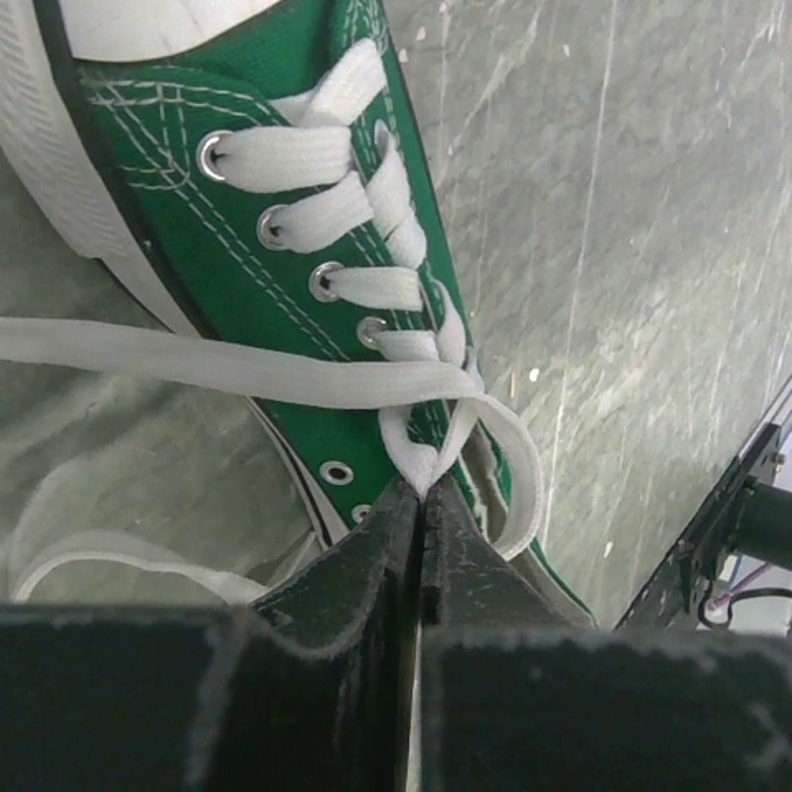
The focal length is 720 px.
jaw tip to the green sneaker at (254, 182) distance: 2.7 inches
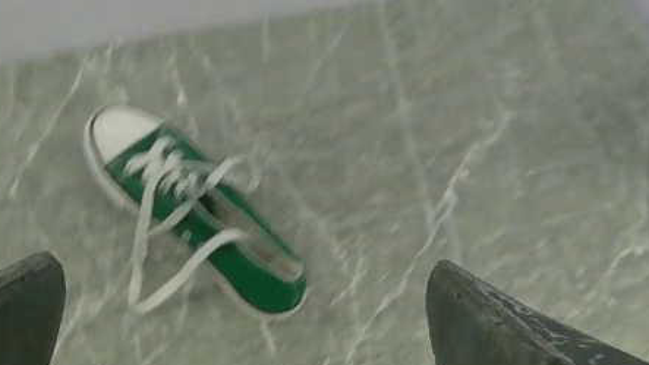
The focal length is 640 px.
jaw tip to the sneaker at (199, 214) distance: 15.7 inches
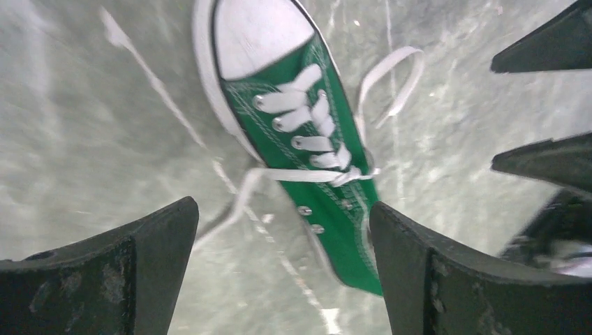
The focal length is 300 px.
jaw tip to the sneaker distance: 2.2 inches
